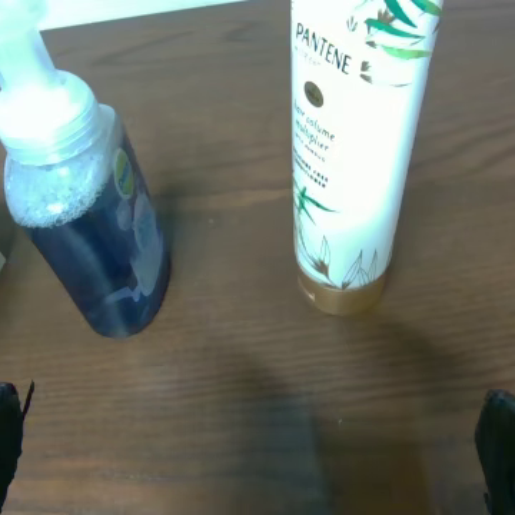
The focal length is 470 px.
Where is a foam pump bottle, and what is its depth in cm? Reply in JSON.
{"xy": [75, 186], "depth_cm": 18.9}
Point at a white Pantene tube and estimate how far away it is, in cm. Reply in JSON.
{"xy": [361, 45], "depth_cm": 13.9}
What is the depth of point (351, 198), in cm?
18.5
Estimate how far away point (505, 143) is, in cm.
32.4
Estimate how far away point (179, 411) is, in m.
0.226
